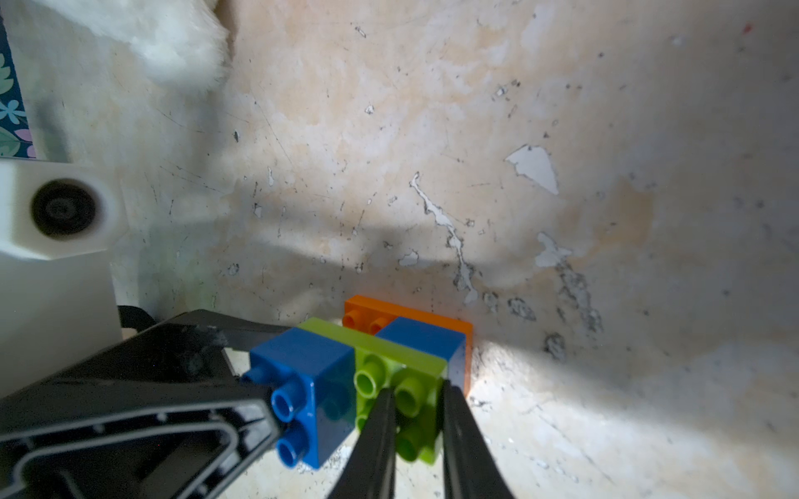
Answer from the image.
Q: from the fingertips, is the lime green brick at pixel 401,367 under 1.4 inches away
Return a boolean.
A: true
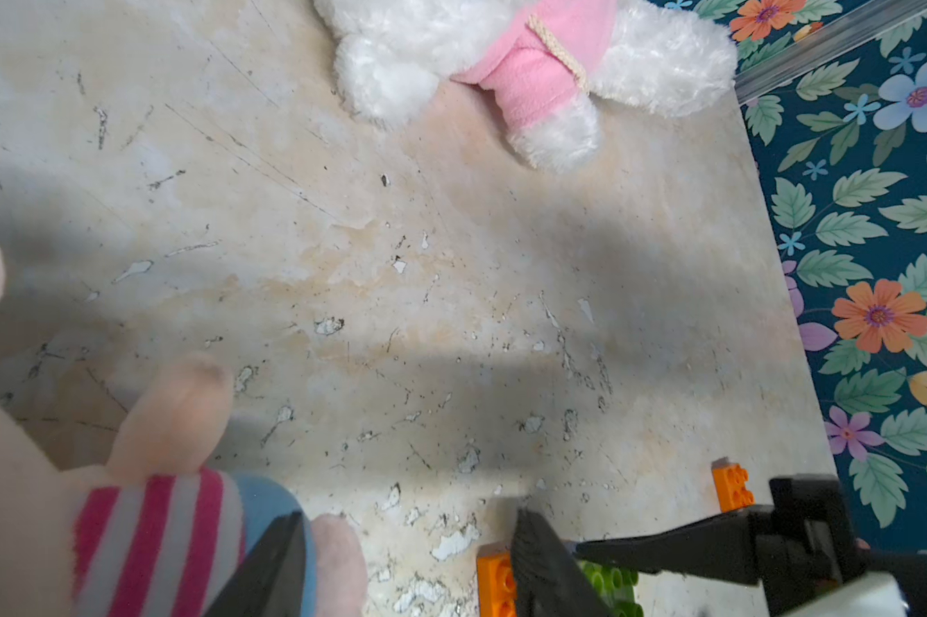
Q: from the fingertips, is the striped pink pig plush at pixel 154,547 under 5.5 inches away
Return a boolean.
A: true
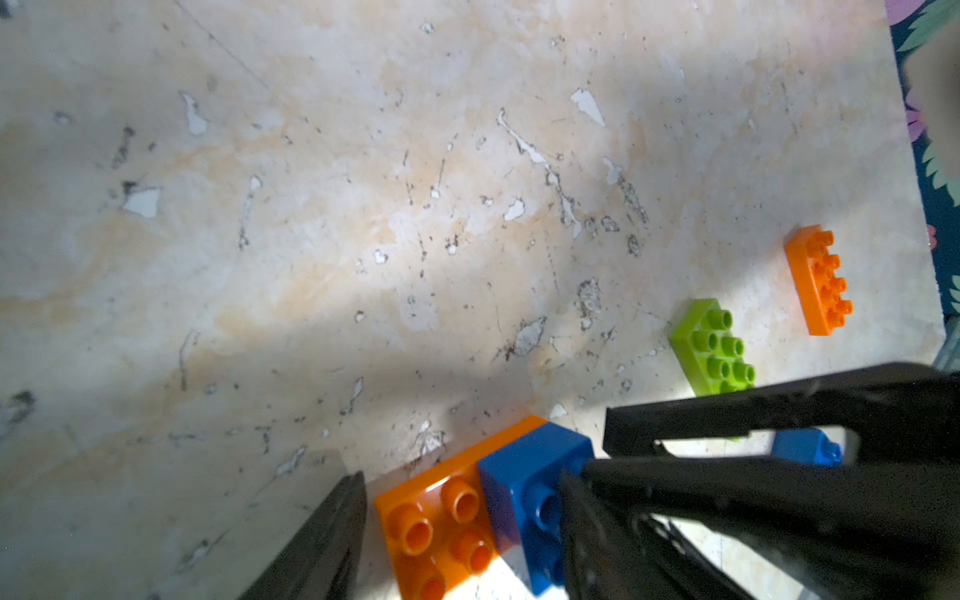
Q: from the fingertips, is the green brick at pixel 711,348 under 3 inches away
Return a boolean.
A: false
